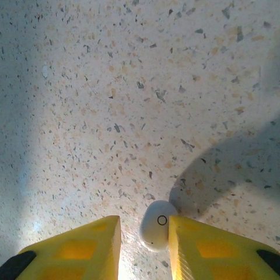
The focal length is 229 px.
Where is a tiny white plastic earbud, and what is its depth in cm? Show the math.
Location: (157, 229)
Edges: (149, 249), (165, 200)
Apparent size = √((165 − 149)² + (249 − 200)²) = 52 px
Real size ≈ 2.2 cm
Depth = focal length × real size ÷ apparent size = 229 × 2.2 ÷ 52 = 9.7 cm
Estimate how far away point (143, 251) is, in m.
0.125
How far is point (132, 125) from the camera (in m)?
0.112
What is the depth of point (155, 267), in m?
0.122
